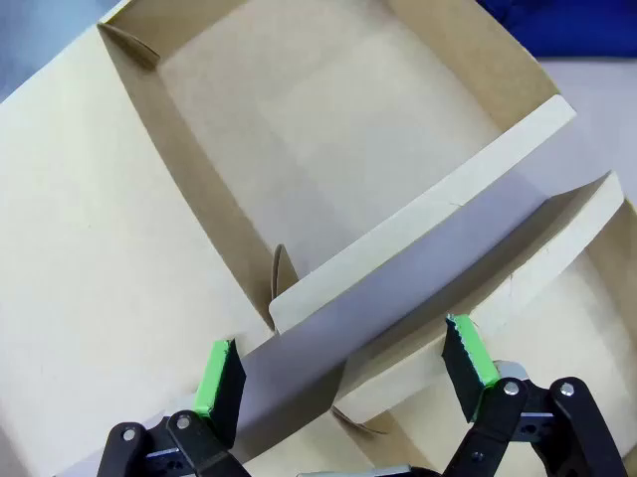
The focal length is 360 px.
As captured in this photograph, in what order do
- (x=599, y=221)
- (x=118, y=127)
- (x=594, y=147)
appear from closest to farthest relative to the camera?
(x=599, y=221) < (x=118, y=127) < (x=594, y=147)

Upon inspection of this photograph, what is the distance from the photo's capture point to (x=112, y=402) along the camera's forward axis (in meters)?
0.144

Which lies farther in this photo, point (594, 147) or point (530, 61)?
point (594, 147)

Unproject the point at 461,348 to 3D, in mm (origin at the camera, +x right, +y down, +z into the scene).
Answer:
(51, 37, 118)

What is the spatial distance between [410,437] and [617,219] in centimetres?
19.8

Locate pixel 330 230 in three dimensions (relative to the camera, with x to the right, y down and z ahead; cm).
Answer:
(0.8, -0.9, 23.7)

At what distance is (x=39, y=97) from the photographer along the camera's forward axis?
6.64 inches

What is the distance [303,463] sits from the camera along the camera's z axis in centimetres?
14.7

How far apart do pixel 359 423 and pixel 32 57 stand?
1.656 feet

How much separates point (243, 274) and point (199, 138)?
5.30 inches

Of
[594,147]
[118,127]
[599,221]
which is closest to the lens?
[599,221]

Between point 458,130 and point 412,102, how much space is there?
0.038 meters

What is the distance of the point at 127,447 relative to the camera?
79 millimetres

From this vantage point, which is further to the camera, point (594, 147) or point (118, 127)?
point (594, 147)

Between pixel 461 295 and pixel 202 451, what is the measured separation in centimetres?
14.9

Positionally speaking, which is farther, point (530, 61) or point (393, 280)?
point (393, 280)

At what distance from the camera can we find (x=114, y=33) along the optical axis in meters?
0.195

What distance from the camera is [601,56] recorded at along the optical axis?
0.207 meters

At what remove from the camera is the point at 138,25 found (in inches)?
8.33

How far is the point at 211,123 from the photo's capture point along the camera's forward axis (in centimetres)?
25.3

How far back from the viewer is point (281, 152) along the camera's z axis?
9.63 inches

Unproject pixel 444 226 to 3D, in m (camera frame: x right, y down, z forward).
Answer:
(0.084, -0.012, 0.233)

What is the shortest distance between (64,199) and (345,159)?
0.177 meters
